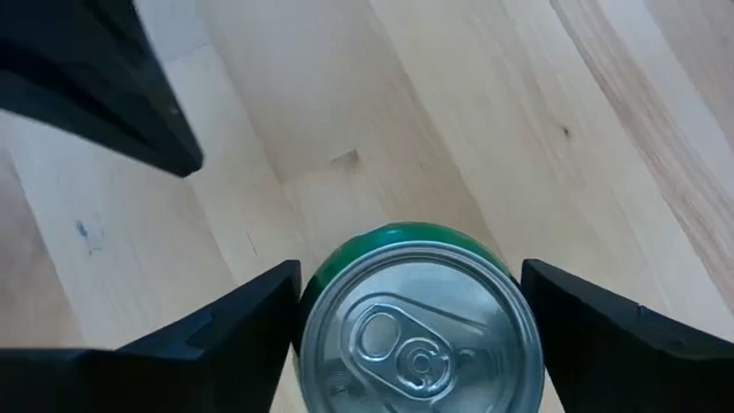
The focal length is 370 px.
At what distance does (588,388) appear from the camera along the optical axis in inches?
2.95

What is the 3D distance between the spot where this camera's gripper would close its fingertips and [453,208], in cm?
10.5

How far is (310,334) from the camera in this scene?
0.09m

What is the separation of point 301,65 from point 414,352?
0.603 feet

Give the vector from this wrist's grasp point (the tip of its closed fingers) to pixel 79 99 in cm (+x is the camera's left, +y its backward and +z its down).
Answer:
(9.9, -0.3, -5.3)

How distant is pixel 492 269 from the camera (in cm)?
8.7

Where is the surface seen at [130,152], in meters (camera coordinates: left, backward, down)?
(0.084, -0.128, -0.020)

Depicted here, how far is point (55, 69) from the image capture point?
107 mm

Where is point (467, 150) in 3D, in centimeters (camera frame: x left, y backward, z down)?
(-5.5, -20.9, -3.4)

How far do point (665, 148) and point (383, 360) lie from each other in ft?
0.69

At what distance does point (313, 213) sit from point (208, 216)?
6.1 cm

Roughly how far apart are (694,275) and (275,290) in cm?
22.7

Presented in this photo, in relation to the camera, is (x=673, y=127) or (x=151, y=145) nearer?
(x=151, y=145)

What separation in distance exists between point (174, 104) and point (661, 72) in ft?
0.82

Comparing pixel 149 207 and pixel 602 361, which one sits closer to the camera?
pixel 602 361

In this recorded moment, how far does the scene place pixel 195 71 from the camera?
221 mm

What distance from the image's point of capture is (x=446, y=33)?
0.707 ft

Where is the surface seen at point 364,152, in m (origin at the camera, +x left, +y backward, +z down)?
(0.003, -0.211, -0.033)

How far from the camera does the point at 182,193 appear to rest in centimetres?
21.4

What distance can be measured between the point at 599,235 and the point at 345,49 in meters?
0.18

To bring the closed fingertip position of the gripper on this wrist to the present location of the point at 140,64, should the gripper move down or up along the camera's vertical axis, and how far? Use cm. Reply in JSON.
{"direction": "up", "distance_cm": 6.7}

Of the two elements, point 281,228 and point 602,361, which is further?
point 281,228

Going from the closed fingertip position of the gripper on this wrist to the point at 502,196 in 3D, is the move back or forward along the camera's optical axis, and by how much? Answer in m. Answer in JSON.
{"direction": "forward", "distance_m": 0.096}

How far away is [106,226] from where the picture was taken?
215 mm

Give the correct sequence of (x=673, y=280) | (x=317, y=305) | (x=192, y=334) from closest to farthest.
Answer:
(x=192, y=334), (x=317, y=305), (x=673, y=280)

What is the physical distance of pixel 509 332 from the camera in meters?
0.09

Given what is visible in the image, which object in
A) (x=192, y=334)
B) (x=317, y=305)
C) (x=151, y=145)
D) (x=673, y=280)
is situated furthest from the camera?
(x=673, y=280)
